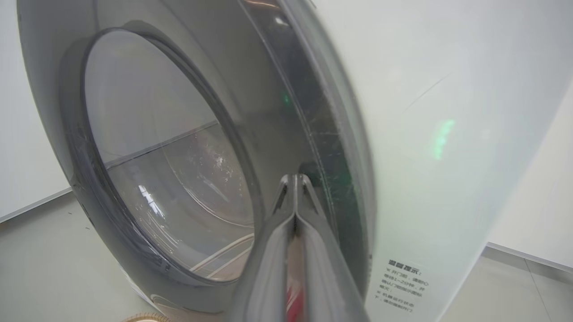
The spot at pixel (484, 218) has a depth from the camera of 9.7 centimetres.
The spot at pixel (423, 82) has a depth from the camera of 8.8 centimetres.
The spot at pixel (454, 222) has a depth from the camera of 10.5 centimetres.
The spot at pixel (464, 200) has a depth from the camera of 9.8 centimetres.
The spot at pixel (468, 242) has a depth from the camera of 10.5 centimetres.
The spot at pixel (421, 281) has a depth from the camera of 12.6 centimetres.
